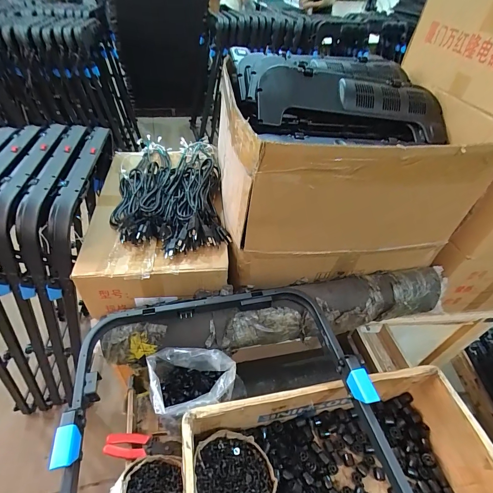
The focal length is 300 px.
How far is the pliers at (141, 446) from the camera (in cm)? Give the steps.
Edge pixels: (103, 446), (181, 446)
Physical size across the line of sight ≈ 17.0 cm
Size in the image = 181 - 103 = 78 px
Distance from the camera = focal length * physical size / size in the image = 300 * 17.0 / 78 = 65.4 cm
